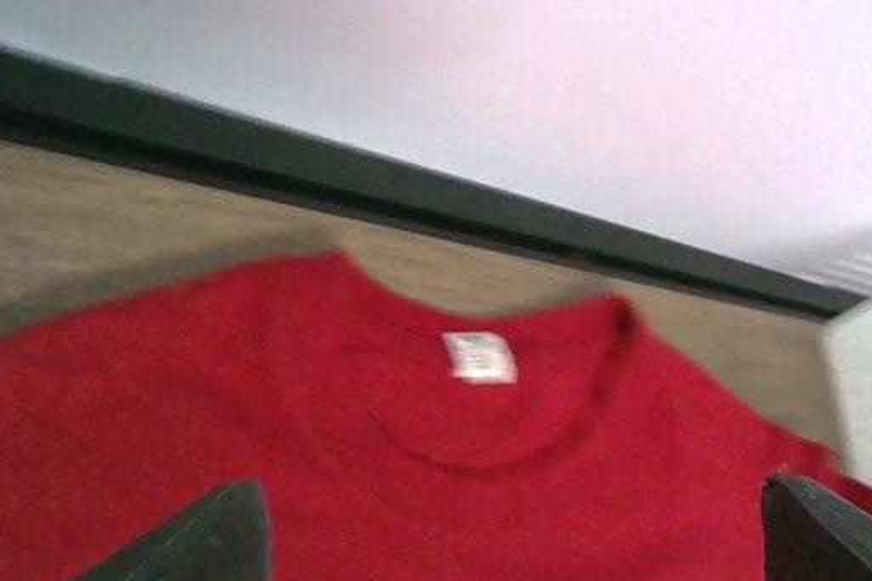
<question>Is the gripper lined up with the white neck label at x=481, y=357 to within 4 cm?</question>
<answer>No</answer>
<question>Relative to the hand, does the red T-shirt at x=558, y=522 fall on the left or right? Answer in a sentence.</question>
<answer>To line up with the red T-shirt at x=558, y=522, the gripper must shift right.</answer>
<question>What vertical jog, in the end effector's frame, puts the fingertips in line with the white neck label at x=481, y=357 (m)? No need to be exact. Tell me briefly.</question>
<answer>You'd move 0.08 m down.</answer>
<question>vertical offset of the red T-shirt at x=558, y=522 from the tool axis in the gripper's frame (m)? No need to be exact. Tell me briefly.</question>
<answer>Shift 0.15 m down.</answer>
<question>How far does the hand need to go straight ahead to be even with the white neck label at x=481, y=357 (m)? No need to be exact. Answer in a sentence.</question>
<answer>Only counting the approach direction, the white neck label at x=481, y=357 is forward of the fingertip plane by 0.17 m.</answer>
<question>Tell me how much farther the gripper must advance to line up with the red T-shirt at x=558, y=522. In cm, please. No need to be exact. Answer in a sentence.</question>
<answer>To be level with the red T-shirt at x=558, y=522, the gripper must still advance 14 cm.</answer>
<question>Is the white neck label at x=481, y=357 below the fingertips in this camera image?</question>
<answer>No.</answer>
